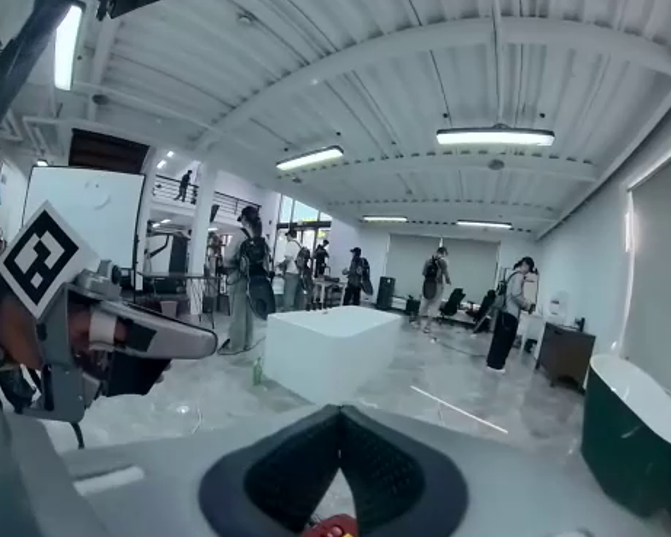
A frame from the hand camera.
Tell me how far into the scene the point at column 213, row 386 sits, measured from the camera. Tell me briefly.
The z-distance from the camera to the point at column 213, row 386 is 147 centimetres.

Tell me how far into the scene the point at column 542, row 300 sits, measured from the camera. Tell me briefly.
The z-distance from the camera to the point at column 542, row 300 is 354 centimetres.

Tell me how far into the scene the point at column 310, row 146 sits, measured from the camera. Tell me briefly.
The z-distance from the camera to the point at column 310, row 146 is 332 centimetres.

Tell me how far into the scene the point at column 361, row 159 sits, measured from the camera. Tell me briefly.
The z-distance from the camera to the point at column 361, row 159 is 356 centimetres.

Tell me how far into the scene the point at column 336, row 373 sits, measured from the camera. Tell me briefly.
The z-distance from the camera to the point at column 336, row 373 is 146 centimetres.

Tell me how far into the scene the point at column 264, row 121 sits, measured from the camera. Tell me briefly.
The z-distance from the camera to the point at column 264, row 121 is 275 centimetres.

